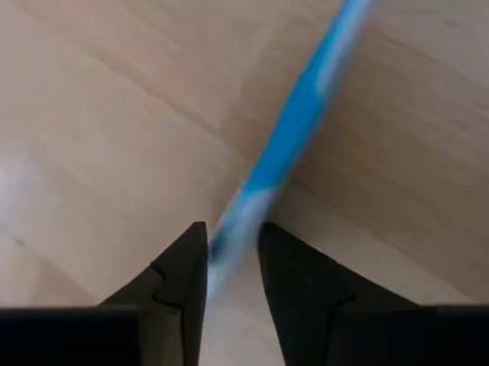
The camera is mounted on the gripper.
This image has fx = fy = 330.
Check whether the end effector's approach axis comes within 0.9 inches of the handle at [231, 258].
A) Yes
B) No
A) Yes
left/right distance from the fingertips to the blue-white toothbrush at [300, 112]
0.6 inches to the right
Estimate depth: the blue-white toothbrush at [300, 112].
A) 5.4 inches
B) 2.6 inches
C) 3.7 inches
D) 1.8 inches
C) 3.7 inches
